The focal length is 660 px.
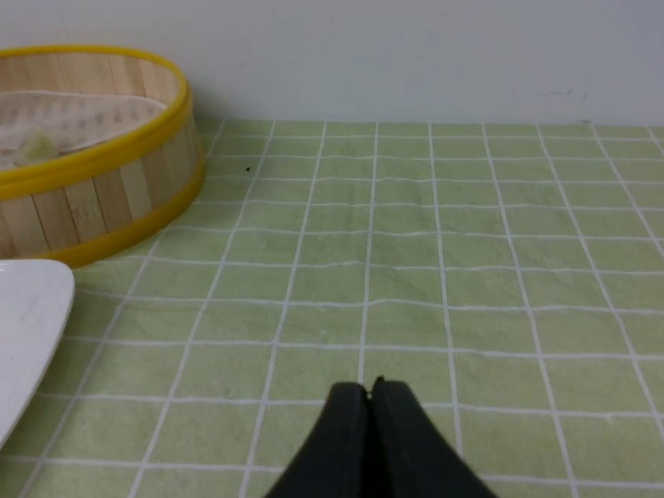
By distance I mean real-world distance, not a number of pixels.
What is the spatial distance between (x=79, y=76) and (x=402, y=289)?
375mm

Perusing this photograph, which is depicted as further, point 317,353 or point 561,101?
point 561,101

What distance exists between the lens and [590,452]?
0.973 ft

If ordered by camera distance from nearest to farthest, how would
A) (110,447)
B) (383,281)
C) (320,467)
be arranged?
1. (320,467)
2. (110,447)
3. (383,281)

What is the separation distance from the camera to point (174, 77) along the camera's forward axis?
21.14 inches

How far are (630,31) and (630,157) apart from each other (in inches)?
4.13

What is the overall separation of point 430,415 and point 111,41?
0.47 meters

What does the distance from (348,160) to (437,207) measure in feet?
0.35

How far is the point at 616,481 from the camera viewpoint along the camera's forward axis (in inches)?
11.14

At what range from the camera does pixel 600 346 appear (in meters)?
0.35

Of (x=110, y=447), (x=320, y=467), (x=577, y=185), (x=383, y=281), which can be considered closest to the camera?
(x=320, y=467)

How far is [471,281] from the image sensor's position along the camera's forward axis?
408 millimetres

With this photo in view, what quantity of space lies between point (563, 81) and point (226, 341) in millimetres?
385

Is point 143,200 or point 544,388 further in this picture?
point 143,200

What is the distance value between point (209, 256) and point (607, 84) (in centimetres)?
37.4

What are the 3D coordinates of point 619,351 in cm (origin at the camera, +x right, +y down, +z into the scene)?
(15.3, 5.4, 34.9)

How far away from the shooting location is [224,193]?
0.52 m

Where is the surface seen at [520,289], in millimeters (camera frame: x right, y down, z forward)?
(114, 24, 398)

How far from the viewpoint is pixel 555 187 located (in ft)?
1.64

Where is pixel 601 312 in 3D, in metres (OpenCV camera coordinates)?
(0.155, 0.036, 0.377)

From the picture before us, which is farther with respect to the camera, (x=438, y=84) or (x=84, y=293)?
(x=438, y=84)

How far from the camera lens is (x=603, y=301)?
385 mm

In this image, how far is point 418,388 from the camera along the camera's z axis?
0.33 m
